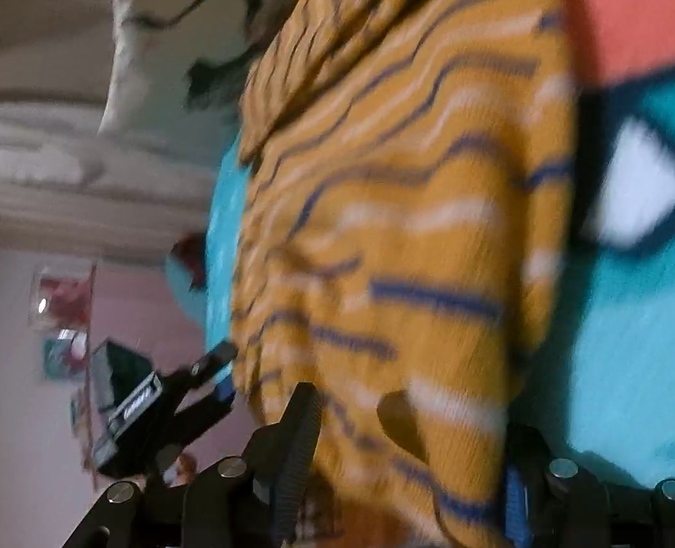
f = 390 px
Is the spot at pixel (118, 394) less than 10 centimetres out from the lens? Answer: nope
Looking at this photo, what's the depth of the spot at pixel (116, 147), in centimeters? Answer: 78.1
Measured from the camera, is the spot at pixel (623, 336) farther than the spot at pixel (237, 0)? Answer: nope
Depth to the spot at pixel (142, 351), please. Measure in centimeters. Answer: 172.1
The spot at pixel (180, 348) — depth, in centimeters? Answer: 178.7
